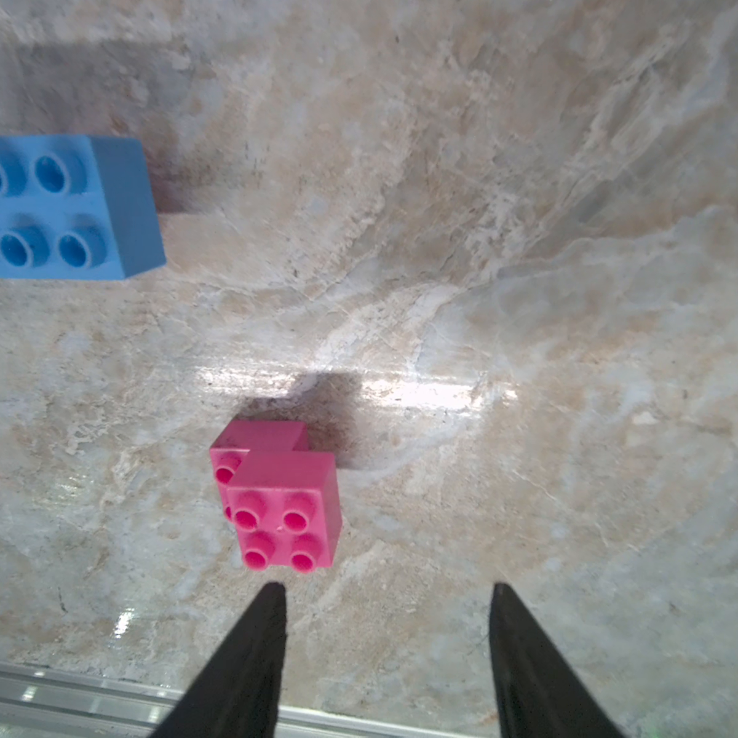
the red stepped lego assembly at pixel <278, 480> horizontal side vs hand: left
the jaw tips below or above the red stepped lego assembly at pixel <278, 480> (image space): below
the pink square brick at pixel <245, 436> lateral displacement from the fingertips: left by 0.06 metres
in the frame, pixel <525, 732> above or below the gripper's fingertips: below
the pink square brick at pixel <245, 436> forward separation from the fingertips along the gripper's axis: 0.07 metres
